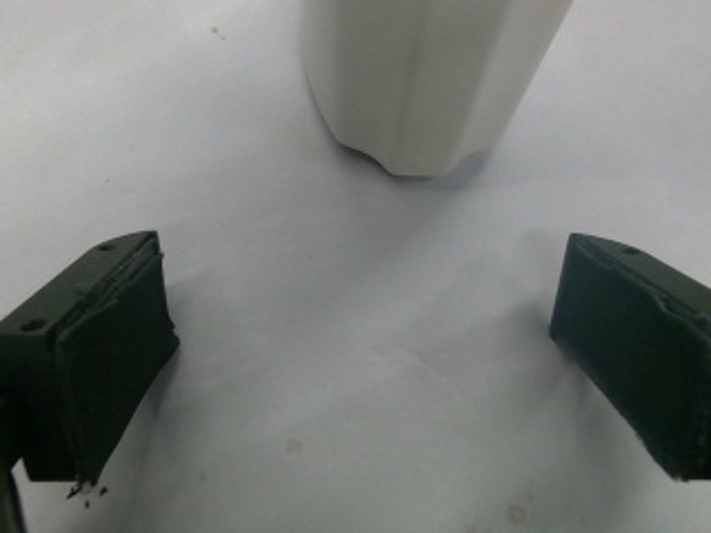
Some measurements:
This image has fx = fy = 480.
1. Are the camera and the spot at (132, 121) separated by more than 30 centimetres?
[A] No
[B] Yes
[A]
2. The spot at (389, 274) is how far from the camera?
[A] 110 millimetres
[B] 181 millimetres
[A]
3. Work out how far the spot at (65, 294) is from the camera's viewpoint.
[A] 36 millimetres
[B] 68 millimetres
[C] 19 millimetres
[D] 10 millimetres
[B]
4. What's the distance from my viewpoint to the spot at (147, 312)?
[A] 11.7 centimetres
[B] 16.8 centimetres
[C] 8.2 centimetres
[C]
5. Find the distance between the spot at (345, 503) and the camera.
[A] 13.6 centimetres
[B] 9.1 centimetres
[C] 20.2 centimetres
[B]
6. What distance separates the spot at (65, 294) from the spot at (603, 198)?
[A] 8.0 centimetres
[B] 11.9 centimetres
[B]
